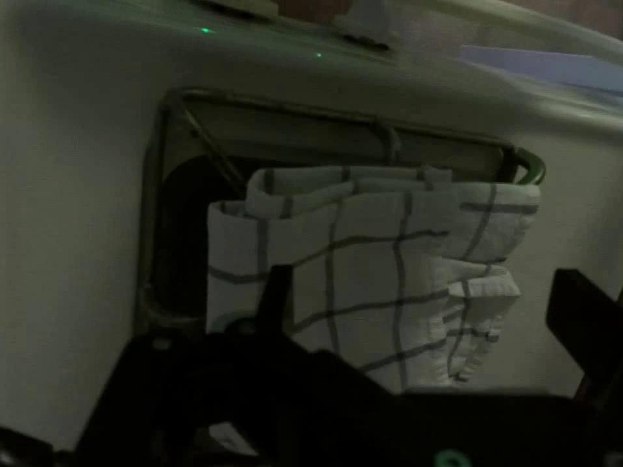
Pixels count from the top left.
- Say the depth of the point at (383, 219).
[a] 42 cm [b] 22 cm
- [b]
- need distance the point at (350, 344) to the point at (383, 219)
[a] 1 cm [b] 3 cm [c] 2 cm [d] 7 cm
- [d]
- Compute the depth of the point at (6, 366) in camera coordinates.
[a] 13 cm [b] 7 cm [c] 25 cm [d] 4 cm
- [c]
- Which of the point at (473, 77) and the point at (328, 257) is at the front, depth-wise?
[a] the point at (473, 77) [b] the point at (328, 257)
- [b]
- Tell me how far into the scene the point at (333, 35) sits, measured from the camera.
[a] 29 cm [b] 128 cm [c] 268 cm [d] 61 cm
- [a]
